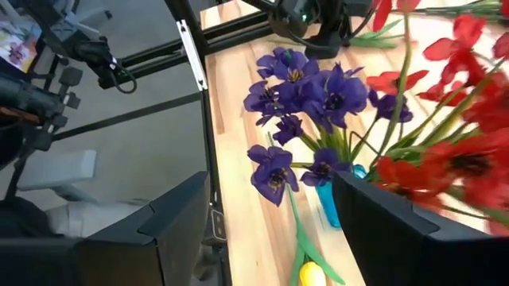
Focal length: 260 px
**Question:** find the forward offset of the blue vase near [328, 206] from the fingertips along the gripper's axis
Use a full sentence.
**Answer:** Along the tool axis, the blue vase near [328, 206] sits beyond the tool tip by 7.1 inches.

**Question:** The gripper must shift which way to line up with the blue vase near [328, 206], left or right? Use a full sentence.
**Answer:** To grasp the blue vase near [328, 206], the jaws have to slide right.

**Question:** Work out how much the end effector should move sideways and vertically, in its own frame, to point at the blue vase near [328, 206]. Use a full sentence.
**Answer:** Aligning the claw with the blue vase near [328, 206] in the tool frame takes 3.3 inches to the right and 5.4 inches down.

